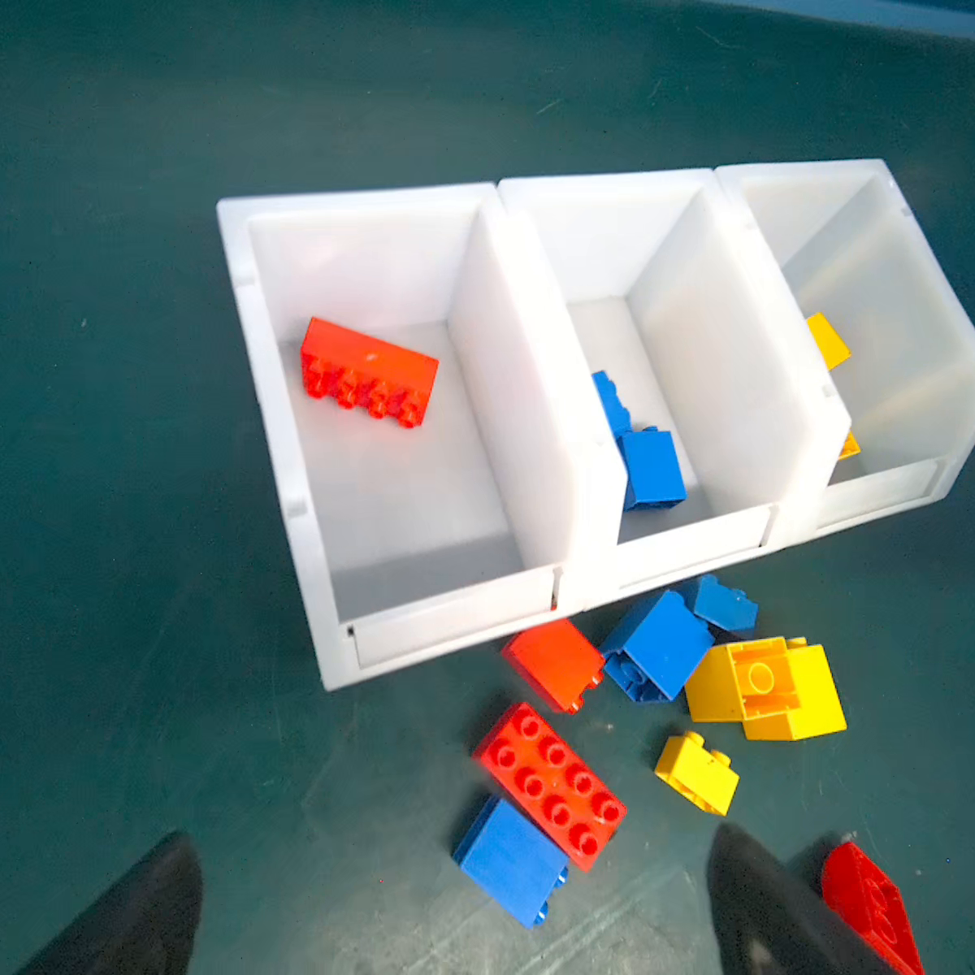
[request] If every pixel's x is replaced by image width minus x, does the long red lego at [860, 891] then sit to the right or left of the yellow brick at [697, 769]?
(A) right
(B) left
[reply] (B)
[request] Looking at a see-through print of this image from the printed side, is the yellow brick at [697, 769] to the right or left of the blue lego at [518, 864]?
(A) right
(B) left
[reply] (A)
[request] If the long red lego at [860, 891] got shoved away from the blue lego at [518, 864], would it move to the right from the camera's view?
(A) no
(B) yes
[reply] (B)
